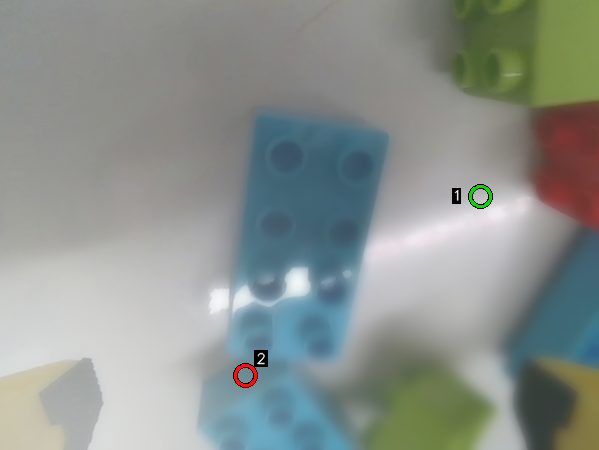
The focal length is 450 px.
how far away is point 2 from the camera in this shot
13.3 cm

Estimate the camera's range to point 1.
13.1 cm

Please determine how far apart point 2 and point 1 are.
8.7 cm

